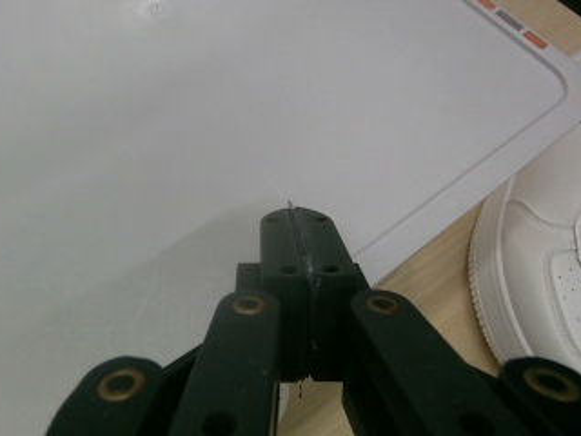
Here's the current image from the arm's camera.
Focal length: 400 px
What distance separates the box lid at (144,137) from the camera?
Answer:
135 millimetres
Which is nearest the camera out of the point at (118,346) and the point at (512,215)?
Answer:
the point at (118,346)
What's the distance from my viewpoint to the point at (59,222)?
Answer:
120 millimetres
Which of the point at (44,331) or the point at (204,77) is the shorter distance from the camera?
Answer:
the point at (44,331)
